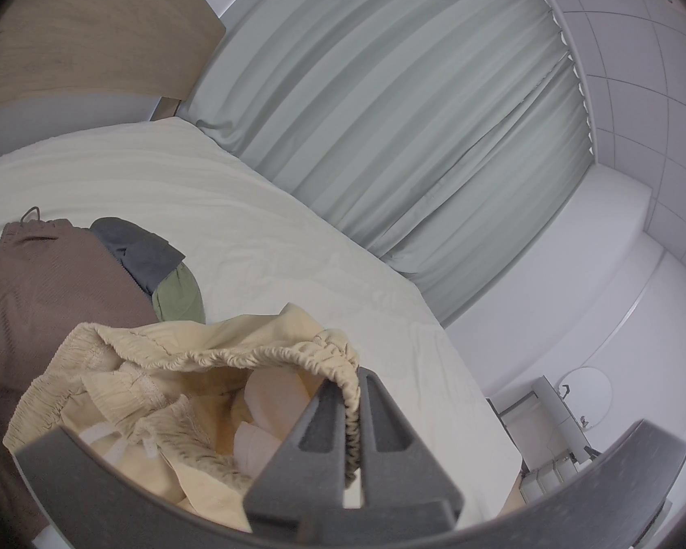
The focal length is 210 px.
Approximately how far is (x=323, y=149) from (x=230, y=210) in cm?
69.3

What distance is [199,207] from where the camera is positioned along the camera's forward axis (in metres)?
0.441

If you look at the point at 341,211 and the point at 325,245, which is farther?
the point at 341,211

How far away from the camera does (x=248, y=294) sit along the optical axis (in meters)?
0.392

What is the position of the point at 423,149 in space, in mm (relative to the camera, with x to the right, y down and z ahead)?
(474, -726, 1062)

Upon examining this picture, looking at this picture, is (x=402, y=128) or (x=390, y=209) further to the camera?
(x=390, y=209)

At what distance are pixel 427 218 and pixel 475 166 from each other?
48.7cm

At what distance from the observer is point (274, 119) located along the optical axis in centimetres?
84.0

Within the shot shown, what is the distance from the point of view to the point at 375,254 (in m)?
1.460

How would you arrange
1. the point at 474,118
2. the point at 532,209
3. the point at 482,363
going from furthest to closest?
the point at 482,363, the point at 532,209, the point at 474,118

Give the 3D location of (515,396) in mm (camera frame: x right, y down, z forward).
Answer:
(1757, 1286, 1608)

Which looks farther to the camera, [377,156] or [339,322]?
[377,156]

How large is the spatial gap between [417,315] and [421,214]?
64.7 cm

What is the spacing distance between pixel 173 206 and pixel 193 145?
0.465 meters

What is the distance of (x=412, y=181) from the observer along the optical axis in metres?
1.189

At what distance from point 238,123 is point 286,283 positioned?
89.0 cm

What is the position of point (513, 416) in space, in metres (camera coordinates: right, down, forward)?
(1.793, 1.541, 1.594)

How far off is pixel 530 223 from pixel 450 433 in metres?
2.000

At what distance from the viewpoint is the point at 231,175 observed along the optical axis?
71.0 cm

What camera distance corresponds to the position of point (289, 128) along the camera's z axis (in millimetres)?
905

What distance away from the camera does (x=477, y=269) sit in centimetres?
173.0

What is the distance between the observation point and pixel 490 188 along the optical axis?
125.6 cm

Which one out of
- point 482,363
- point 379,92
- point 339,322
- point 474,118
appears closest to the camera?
point 339,322
